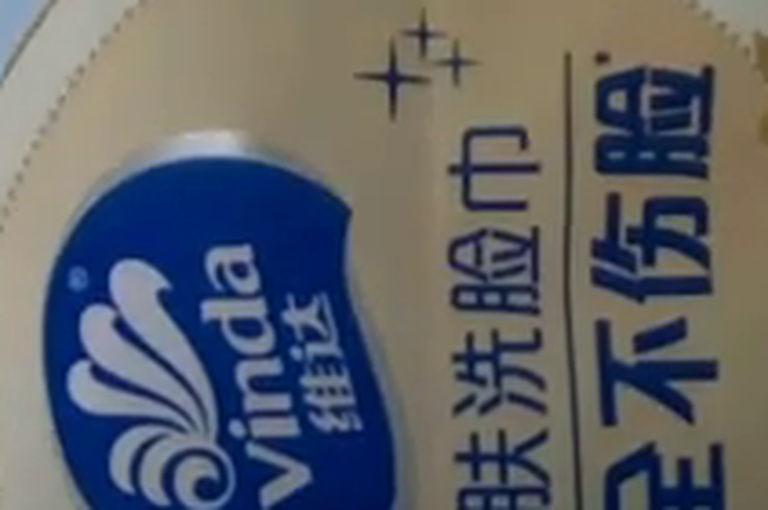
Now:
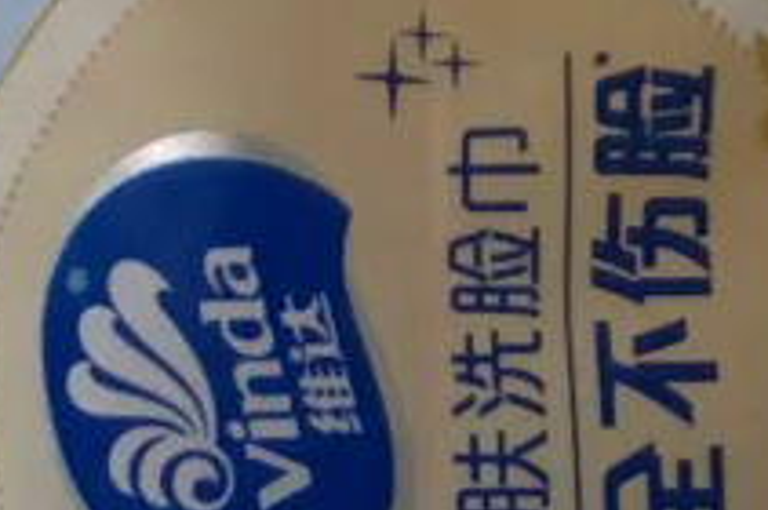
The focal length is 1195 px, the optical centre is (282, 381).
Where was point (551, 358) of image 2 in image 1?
moved
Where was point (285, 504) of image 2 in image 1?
moved
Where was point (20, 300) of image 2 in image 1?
moved
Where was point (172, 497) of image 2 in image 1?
moved
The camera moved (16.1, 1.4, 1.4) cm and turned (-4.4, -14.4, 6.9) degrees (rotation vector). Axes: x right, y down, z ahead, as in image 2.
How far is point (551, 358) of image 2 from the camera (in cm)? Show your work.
Match in image 1: it moved, so can't triangulate
Depth by eye ≈ 5.9 cm
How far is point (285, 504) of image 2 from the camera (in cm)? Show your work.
Match in image 1: it moved, so can't triangulate
Depth by eye ≈ 6.1 cm
